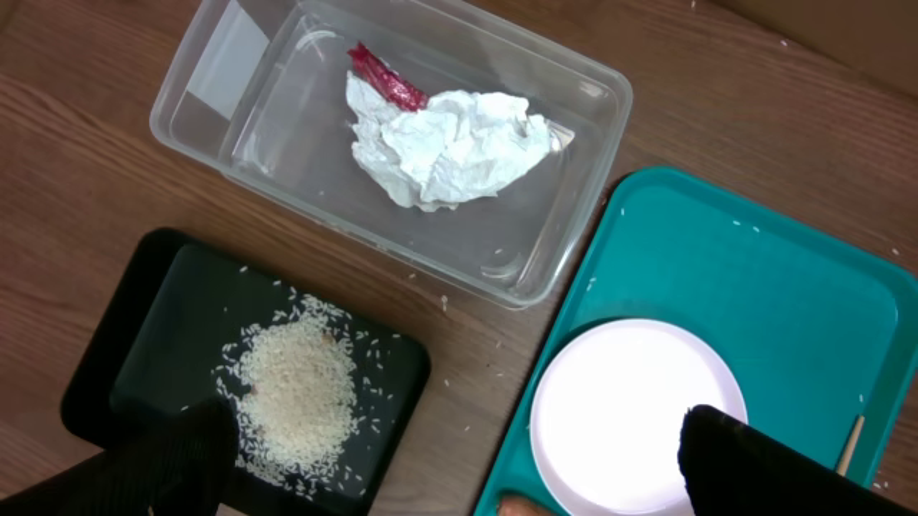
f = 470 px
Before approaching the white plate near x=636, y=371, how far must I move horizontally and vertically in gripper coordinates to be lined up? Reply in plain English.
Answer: Go 15.7 cm right and 20.2 cm down.
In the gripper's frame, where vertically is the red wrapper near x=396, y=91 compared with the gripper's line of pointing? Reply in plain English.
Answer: The red wrapper near x=396, y=91 is 2.7 cm up.
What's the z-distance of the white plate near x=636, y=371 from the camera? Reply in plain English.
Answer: I'd estimate 41.6 cm.
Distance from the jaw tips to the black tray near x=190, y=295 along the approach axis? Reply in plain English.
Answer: About 29.4 cm along the axis.
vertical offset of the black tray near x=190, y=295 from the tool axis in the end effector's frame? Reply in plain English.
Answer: Shift 14.4 cm down.
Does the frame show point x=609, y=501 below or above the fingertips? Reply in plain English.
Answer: Point x=609, y=501 appears below the fingertips in the frame.
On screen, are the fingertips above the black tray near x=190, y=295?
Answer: No.
